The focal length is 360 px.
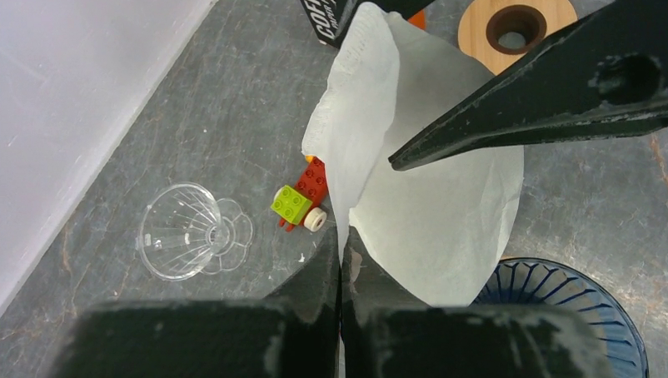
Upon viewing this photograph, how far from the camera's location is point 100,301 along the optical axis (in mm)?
504

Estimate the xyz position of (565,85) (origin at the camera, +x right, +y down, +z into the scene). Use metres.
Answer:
(0.043, -0.019, 0.065)

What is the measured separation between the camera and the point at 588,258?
33.8 cm

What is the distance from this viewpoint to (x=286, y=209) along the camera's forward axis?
391 millimetres

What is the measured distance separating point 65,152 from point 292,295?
594mm

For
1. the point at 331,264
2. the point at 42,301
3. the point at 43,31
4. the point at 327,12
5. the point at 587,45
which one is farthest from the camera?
the point at 42,301

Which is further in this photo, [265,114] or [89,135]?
[89,135]

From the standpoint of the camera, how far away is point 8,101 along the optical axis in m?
0.45

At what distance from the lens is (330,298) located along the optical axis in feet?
0.26

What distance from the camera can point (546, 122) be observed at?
0.234 ft

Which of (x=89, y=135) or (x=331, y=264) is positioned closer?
(x=331, y=264)

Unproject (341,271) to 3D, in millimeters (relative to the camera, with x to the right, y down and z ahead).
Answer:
(2, 22, 98)

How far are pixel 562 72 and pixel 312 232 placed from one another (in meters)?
0.38

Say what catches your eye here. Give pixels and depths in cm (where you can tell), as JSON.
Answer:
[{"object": "filter", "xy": [437, 205]}, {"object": "paper", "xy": [341, 256], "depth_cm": 10.9}, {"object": "clear glass dripper", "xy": [187, 229]}, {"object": "red-and-green toy brick car", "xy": [303, 201], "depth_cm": 39.0}]

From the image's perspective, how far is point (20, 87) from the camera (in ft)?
1.48

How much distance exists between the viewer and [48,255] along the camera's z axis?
0.55 meters

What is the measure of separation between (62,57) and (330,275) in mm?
544

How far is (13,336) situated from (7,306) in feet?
0.16
